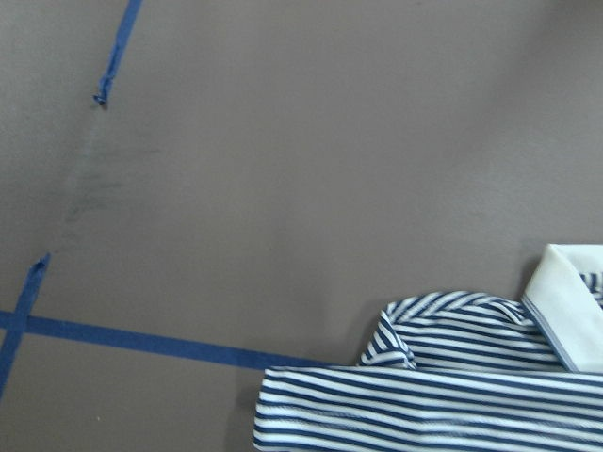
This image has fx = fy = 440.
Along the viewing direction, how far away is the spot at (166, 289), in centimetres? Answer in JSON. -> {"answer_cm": 25.9}
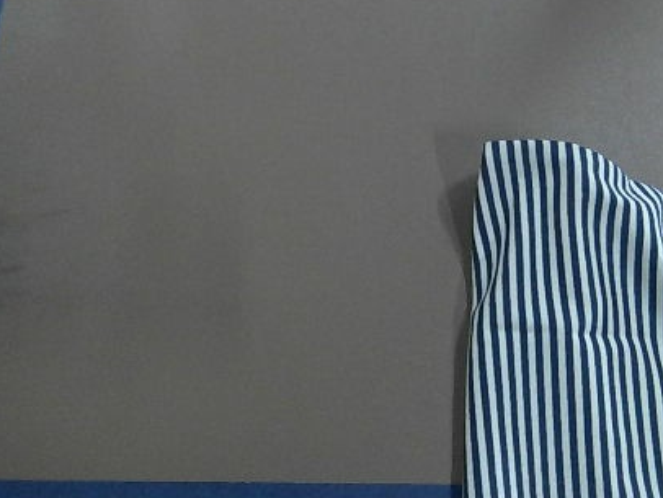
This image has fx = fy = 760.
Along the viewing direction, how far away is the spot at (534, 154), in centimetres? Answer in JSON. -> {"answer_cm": 35.2}
